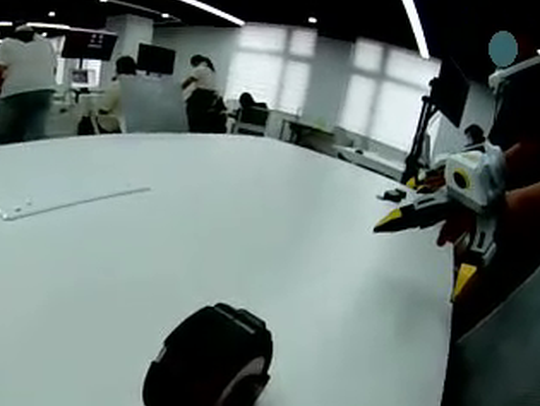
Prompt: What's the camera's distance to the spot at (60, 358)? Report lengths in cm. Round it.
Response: Approximately 22cm.

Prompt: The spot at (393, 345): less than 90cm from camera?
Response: Yep.

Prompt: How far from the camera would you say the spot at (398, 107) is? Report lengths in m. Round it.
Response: Approximately 5.73m.

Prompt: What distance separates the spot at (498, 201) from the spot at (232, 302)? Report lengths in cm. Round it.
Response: Approximately 35cm.

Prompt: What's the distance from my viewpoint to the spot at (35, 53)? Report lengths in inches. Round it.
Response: Approximately 92in.

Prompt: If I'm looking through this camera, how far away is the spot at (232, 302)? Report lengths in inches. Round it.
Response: Approximately 14in.

